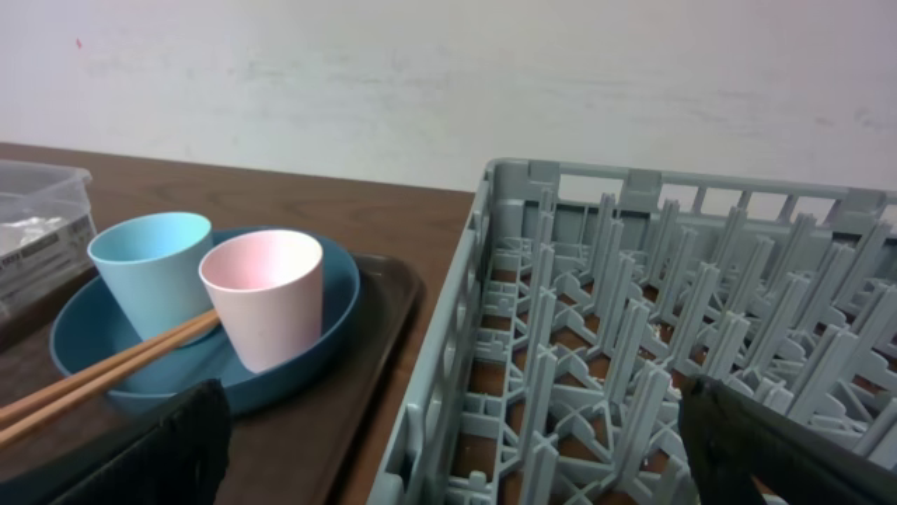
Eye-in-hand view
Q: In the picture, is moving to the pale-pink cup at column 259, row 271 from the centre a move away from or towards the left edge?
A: towards
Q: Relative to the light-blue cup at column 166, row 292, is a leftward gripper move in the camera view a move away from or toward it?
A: toward
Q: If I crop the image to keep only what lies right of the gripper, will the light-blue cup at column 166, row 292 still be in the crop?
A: no
